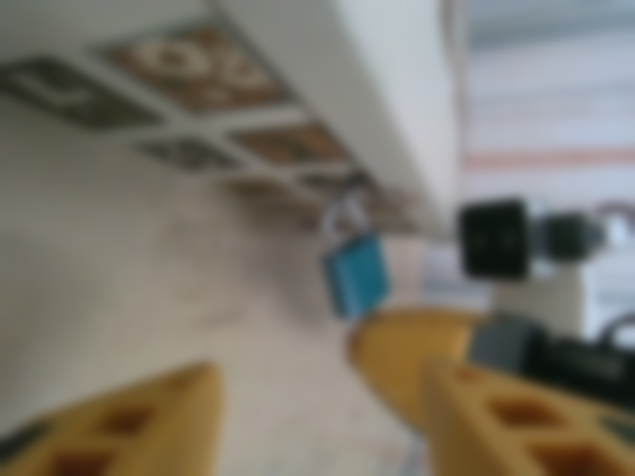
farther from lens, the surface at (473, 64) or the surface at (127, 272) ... The surface at (473, 64)
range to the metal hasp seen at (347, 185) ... 0.129 metres
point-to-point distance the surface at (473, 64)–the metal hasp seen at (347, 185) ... 0.730 metres
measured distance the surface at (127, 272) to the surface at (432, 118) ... 0.101 metres
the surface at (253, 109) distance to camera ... 0.085 metres
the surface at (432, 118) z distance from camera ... 0.109 metres
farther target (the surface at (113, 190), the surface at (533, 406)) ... The surface at (113, 190)
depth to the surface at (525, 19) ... 0.684 metres
